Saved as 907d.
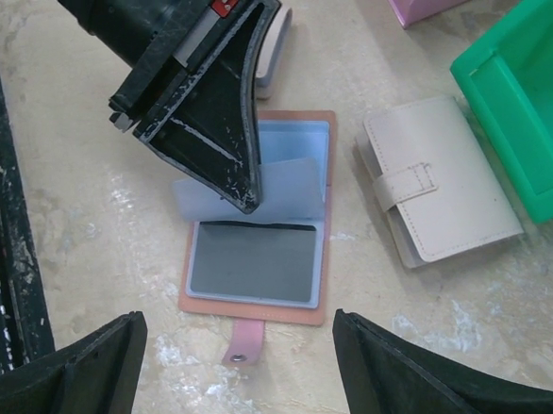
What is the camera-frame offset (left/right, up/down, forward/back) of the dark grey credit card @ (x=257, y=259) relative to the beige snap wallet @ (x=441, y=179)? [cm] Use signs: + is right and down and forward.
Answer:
-11.5, 5.4, 4.3
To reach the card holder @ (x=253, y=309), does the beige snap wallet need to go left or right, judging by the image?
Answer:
left
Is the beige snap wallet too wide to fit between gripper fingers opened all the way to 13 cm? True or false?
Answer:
false
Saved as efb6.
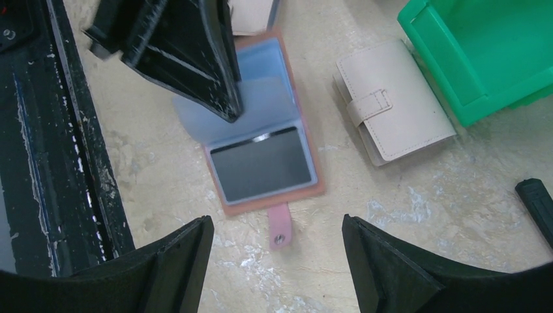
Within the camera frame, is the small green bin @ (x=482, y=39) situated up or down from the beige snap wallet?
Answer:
up
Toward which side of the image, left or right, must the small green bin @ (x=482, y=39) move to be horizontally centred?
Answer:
left
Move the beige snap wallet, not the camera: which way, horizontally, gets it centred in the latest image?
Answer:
left
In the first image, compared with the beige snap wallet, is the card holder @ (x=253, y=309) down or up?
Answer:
down
